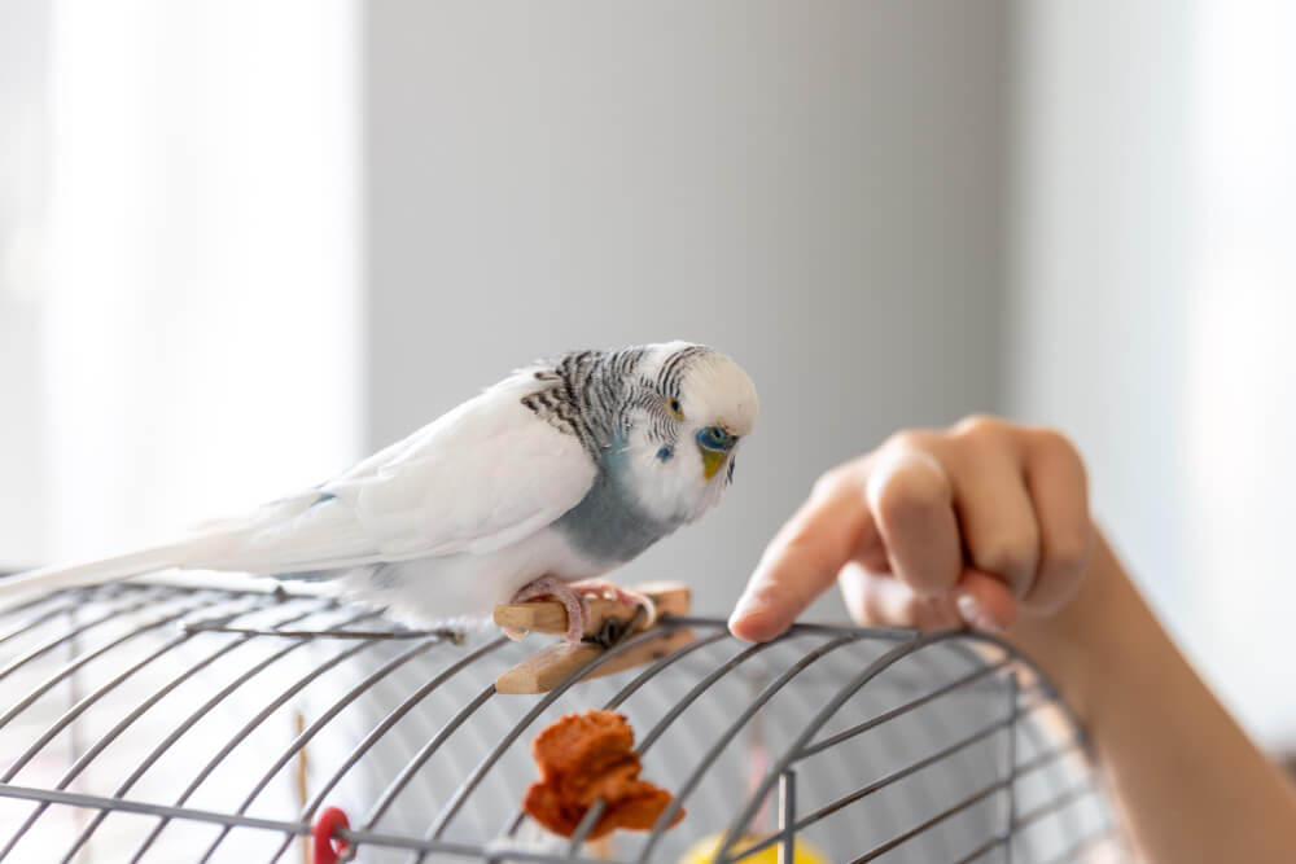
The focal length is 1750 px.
> Given the spot at pixel (1015, 569) and the spot at pixel (669, 406), return the one closer to the camera.
Options: the spot at pixel (669, 406) | the spot at pixel (1015, 569)
the spot at pixel (669, 406)
> Between the orange treat located at (591, 776) and the wooden clothespin located at (585, 652), what's the distance?
Options: 13 centimeters | 3 centimeters | 1 centimeter | 6 centimeters
6 centimeters
> is the camera less than 19 centimeters away from the orange treat
Options: No | Yes
No
> distance camera the wooden clothespin
Options: 21 centimeters | 46 centimeters
46 centimeters
